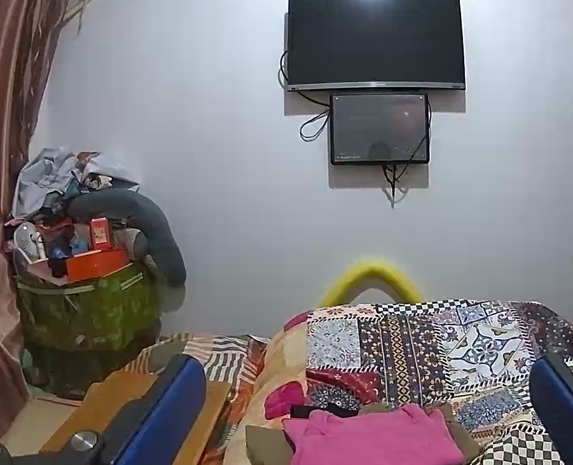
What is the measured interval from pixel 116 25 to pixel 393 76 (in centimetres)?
142.9

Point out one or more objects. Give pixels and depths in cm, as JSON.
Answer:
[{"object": "TV", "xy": [376, 42], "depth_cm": 144.0}]

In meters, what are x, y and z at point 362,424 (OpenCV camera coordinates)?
(0.113, 0.314, 0.577)

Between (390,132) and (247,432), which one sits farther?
(390,132)

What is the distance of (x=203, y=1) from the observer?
5.251 feet

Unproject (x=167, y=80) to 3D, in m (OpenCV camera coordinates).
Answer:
(-0.583, -0.703, 1.687)

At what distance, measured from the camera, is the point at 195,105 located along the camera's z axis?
66.17 inches

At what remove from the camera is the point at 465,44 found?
4.693 feet

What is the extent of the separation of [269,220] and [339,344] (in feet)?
3.02

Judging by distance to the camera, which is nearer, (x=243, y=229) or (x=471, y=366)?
(x=471, y=366)

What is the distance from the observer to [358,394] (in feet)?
2.43

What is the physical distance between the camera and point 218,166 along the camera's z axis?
1704mm

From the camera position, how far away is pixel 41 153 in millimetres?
1668

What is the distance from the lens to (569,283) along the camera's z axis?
151.9cm

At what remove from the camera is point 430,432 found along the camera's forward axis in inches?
20.40

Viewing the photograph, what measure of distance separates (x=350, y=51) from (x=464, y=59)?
1.643ft

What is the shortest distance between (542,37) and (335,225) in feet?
4.32

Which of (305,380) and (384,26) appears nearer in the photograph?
(305,380)
